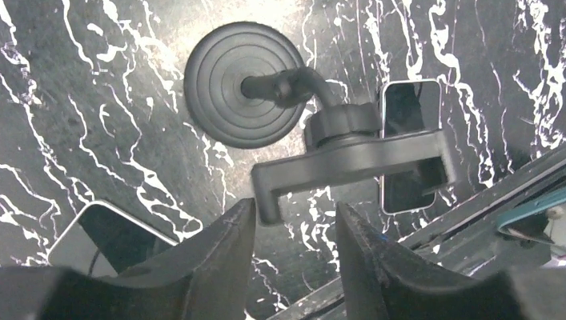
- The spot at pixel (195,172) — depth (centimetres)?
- 32.8 cm
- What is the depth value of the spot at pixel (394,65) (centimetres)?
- 36.0 cm
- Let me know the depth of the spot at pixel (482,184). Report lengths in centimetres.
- 42.6 cm
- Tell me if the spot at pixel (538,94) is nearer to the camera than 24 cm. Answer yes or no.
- no
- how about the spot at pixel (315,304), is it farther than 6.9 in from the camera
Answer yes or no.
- yes
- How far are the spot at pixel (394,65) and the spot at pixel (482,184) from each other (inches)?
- 7.8 in
